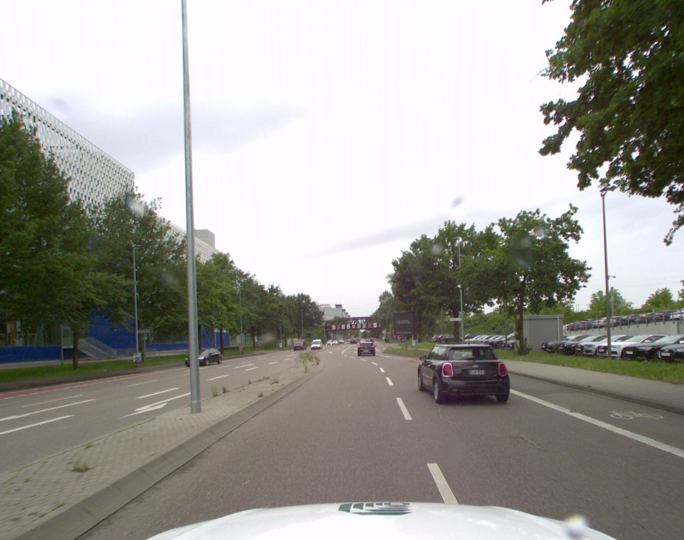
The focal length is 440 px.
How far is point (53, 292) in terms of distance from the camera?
27.7 metres

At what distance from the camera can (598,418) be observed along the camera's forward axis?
7.32 m

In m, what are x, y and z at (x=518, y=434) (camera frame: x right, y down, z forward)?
(2.76, 2.51, 6.33)

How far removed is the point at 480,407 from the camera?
8932 mm

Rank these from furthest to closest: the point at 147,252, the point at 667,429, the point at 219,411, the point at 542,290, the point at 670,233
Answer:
1. the point at 147,252
2. the point at 542,290
3. the point at 670,233
4. the point at 219,411
5. the point at 667,429

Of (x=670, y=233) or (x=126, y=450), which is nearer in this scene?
(x=126, y=450)

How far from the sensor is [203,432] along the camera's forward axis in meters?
6.35

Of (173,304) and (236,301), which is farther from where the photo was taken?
(236,301)

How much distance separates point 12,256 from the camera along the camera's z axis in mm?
26673

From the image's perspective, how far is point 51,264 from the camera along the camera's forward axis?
25903mm

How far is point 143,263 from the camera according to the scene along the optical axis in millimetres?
45657

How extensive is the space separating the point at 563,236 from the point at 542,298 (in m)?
3.82

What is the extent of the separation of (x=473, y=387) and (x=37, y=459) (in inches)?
292

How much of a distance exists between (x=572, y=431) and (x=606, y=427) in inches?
27.0

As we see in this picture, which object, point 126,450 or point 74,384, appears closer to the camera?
point 126,450

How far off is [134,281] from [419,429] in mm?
36393

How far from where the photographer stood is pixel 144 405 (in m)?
11.2

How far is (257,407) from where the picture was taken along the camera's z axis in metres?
9.04

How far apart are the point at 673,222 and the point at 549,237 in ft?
48.3

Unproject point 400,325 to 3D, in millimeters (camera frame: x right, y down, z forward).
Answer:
(7052, 6527, 50738)

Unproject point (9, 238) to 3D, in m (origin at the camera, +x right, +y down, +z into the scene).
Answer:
(-16.73, -1.41, 23.71)

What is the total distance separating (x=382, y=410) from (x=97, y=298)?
32.3m

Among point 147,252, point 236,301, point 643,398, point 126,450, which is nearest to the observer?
point 126,450
